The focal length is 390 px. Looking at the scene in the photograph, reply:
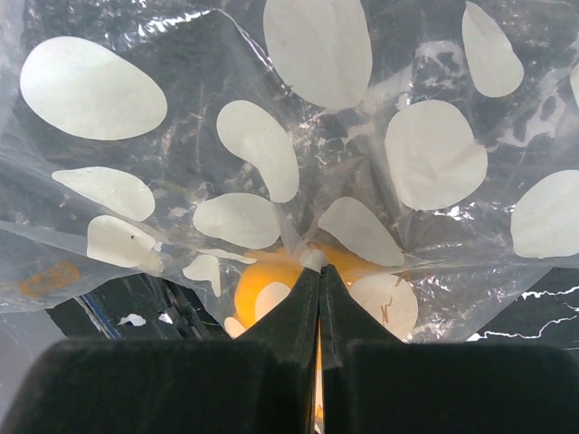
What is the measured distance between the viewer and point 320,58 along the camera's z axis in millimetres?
180

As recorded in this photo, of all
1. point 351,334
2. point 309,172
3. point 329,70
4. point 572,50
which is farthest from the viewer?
point 309,172

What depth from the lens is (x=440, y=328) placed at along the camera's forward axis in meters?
0.214

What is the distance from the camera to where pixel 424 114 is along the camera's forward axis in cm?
17.4

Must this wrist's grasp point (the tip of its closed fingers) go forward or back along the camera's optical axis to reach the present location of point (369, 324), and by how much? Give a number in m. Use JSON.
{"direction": "back", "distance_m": 0.060}

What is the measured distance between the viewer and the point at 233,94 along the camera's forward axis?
204 millimetres

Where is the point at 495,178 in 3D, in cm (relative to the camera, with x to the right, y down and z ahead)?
(9.6, -1.8, 17.5)

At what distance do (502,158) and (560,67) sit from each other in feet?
0.139

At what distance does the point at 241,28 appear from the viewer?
0.188 metres

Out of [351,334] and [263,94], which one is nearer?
[351,334]

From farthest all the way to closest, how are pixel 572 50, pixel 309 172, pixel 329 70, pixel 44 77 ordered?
pixel 44 77
pixel 309 172
pixel 329 70
pixel 572 50

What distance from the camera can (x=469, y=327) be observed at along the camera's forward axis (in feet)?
0.688

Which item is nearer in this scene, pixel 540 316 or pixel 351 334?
pixel 351 334

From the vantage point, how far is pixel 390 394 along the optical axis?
0.102 ft

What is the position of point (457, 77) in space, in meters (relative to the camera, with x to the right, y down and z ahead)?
(0.072, -0.060, 0.163)

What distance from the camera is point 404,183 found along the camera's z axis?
0.610 feet

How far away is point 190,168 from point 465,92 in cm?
14.8

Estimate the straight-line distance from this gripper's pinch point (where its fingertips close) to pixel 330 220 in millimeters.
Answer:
52

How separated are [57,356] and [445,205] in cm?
17.6

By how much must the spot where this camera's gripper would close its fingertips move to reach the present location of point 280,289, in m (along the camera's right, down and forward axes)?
(-0.015, 0.011, 0.020)

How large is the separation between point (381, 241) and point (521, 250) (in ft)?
0.223

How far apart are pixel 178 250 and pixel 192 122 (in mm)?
78

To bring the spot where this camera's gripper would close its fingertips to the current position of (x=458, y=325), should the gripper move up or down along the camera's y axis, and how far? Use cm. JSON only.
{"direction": "down", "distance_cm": 4.1}

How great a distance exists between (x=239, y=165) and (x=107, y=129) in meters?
0.079

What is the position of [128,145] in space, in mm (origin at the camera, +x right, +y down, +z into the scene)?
(-90, -41, 231)

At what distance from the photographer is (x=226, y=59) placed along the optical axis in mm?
198

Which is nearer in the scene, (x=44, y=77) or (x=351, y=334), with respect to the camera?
(x=351, y=334)
